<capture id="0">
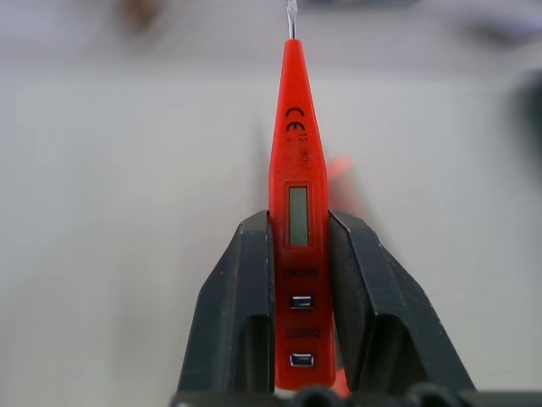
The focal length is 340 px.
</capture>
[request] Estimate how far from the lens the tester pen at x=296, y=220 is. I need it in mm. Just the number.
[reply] 87
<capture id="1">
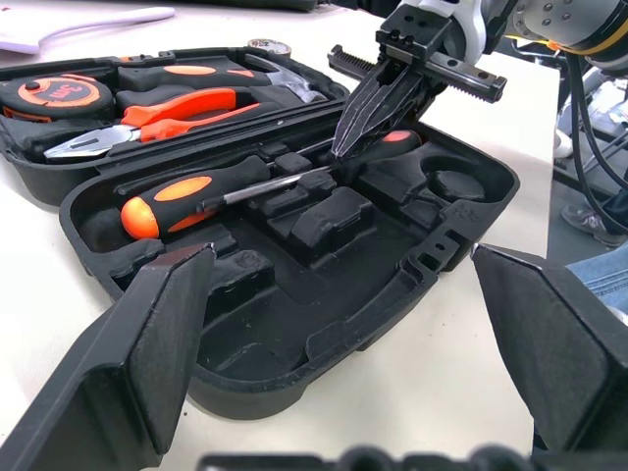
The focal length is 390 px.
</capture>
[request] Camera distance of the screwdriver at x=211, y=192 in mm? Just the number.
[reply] 195
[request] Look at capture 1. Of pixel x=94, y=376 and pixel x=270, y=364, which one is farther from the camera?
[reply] pixel x=270, y=364
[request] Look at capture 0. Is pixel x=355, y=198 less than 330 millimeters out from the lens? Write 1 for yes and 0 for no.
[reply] 1
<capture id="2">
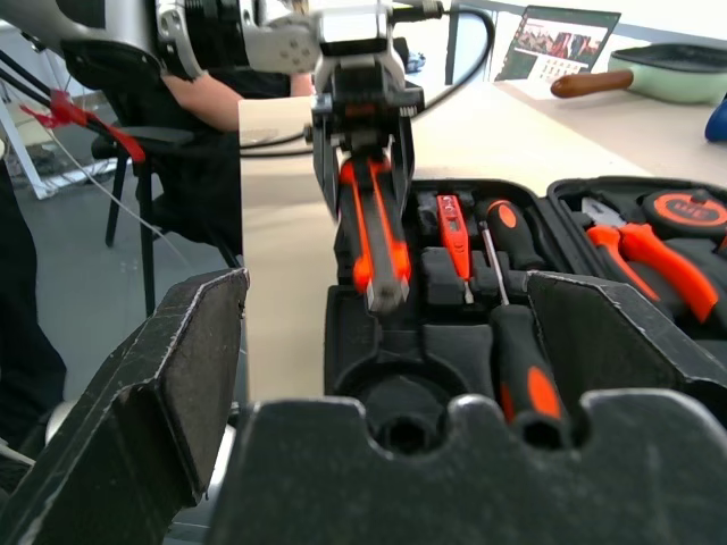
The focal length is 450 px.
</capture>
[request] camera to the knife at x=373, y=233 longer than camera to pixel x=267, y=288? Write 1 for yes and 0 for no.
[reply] 0
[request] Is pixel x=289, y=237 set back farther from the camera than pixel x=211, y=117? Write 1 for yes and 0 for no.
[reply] 0
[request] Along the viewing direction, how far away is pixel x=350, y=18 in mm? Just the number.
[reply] 242
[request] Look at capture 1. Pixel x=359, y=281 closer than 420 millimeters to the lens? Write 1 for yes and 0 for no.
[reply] 1
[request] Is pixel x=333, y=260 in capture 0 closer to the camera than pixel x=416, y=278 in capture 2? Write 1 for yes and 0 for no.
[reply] 1
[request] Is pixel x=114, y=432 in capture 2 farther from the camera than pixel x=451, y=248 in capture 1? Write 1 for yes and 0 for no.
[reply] 0
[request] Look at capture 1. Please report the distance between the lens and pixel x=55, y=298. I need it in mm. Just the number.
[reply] 151
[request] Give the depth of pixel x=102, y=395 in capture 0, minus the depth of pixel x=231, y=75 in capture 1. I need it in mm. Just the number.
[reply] -206
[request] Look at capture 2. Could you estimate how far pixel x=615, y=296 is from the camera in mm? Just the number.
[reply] 74
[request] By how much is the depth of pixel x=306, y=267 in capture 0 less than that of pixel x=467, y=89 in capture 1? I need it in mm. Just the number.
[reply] 136
